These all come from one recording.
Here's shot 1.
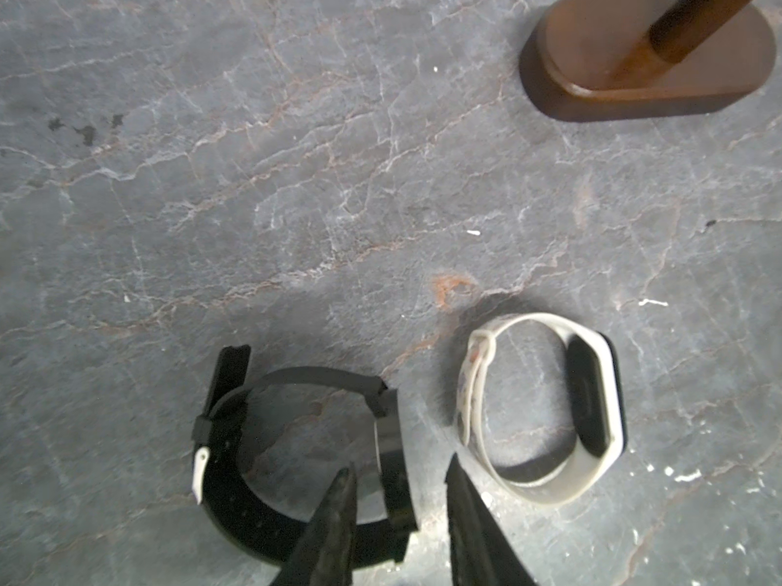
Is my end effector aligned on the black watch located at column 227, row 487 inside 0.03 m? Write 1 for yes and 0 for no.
0

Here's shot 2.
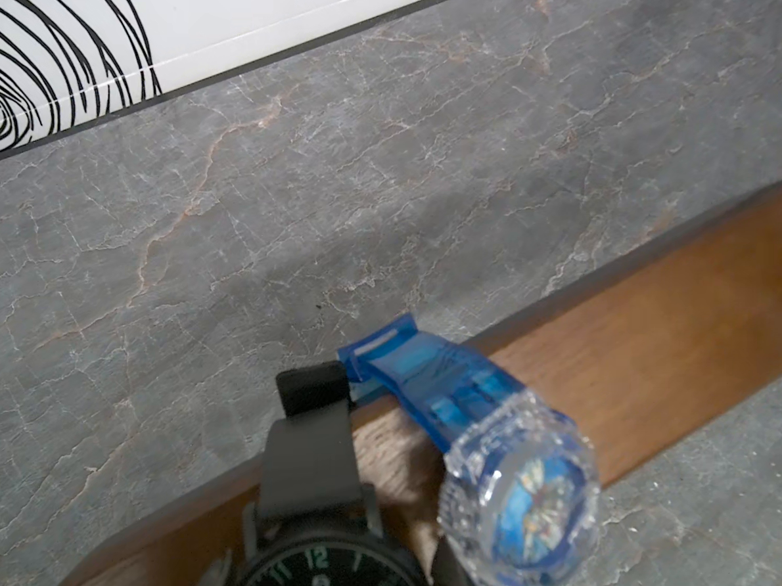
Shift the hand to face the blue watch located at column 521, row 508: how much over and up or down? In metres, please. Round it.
right: 0.04 m, up: 0.01 m

